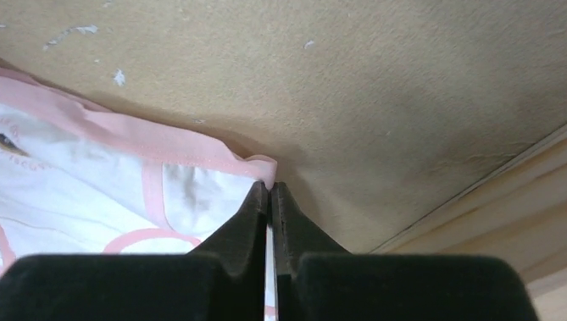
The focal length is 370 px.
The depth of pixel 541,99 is 123mm.
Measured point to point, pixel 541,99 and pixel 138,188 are 171mm apart.
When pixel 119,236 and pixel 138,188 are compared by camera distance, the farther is pixel 119,236.
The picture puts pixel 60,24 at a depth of 141mm.
